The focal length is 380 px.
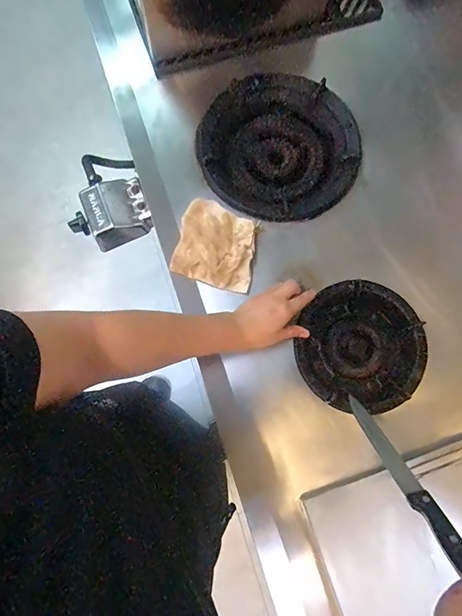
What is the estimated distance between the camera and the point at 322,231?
0.728 m

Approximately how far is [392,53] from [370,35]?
2.22 inches

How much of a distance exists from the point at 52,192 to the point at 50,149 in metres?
0.205

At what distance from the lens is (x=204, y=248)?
2.045 ft

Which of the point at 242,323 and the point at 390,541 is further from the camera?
the point at 390,541

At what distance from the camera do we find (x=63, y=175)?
1551mm

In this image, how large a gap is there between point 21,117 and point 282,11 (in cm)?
143.6

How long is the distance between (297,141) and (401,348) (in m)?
0.415

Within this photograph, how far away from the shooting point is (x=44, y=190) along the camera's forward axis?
1.571 meters

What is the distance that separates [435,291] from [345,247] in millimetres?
181

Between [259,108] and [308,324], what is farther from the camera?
[259,108]

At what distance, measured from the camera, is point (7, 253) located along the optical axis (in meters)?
1.524

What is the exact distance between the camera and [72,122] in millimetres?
1590

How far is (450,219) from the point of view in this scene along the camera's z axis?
706 mm

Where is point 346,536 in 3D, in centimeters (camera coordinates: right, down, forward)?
(17.7, 34.9, 58.5)

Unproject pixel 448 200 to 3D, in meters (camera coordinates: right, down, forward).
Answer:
(0.402, -0.198, 0.706)

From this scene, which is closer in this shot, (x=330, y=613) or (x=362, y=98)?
(x=330, y=613)

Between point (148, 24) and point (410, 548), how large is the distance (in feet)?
2.953

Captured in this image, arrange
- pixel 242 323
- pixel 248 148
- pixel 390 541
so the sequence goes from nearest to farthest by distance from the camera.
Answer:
pixel 242 323 < pixel 390 541 < pixel 248 148

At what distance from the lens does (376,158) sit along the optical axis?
740 millimetres

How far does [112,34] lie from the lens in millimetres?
744

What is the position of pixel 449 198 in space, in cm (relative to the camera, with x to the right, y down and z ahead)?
(40.4, -20.3, 70.5)

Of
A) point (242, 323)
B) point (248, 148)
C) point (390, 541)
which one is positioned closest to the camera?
point (242, 323)
